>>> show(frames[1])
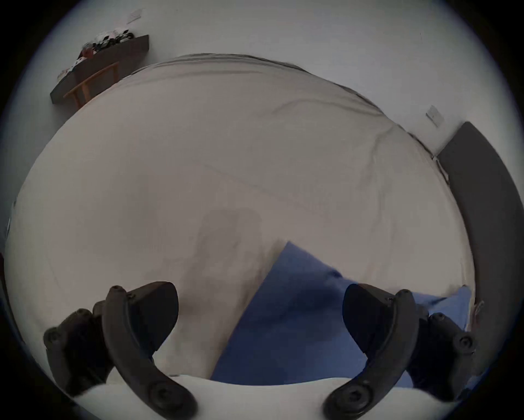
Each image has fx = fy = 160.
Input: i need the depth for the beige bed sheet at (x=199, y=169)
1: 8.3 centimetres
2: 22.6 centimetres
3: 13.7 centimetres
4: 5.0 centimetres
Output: 3
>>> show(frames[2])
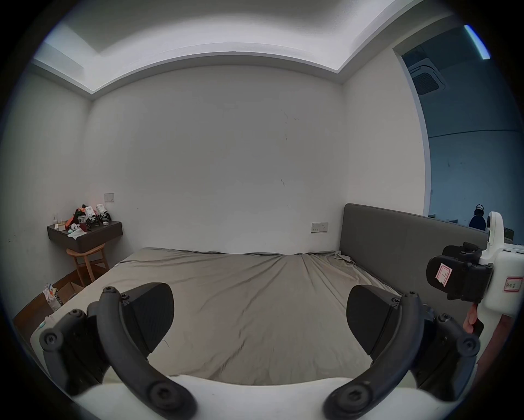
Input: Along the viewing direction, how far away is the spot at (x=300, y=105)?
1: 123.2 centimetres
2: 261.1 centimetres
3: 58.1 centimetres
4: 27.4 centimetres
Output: 1
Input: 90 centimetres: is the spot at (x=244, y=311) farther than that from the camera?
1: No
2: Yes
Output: 1
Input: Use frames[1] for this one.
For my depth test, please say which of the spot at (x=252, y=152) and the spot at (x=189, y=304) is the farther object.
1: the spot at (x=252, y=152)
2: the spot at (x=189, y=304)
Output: 1
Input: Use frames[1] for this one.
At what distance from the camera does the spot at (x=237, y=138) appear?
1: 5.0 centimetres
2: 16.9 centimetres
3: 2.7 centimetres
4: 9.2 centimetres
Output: 2
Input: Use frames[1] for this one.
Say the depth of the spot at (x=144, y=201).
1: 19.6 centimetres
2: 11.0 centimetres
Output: 2
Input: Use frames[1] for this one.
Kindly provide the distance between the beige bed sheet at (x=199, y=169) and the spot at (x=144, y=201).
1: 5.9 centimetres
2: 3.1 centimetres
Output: 1
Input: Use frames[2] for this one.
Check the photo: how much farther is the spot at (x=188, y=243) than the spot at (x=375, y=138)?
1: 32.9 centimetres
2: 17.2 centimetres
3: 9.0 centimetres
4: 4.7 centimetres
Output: 1
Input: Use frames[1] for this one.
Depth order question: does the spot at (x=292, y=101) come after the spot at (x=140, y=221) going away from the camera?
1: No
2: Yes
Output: 2
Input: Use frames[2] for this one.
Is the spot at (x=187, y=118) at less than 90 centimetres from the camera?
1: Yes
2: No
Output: 2
